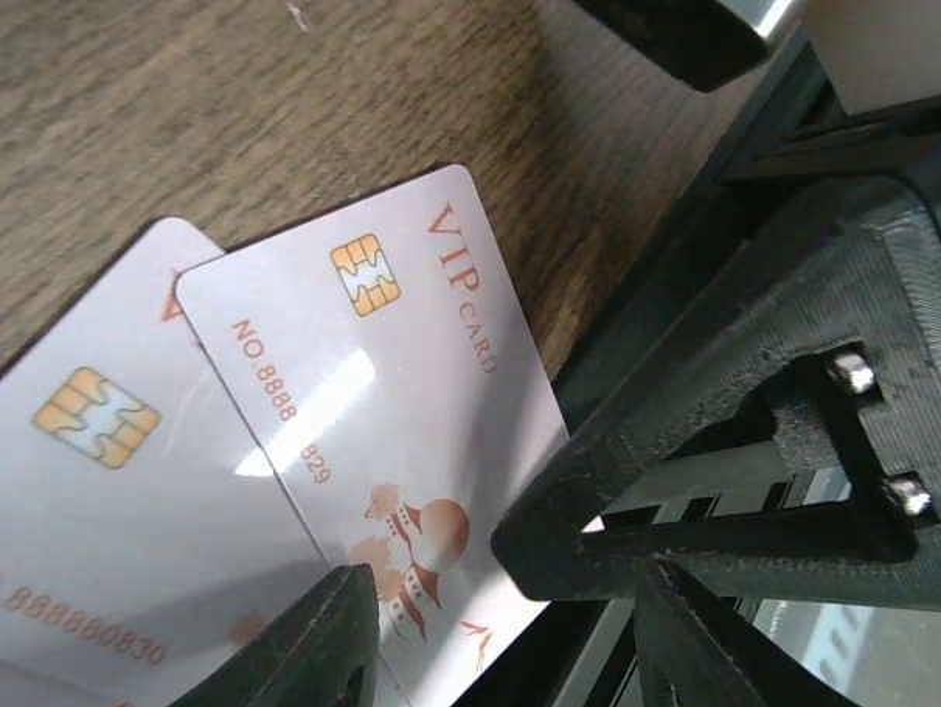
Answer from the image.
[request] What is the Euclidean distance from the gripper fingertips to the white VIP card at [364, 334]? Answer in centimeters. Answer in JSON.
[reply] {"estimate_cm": 4.8}
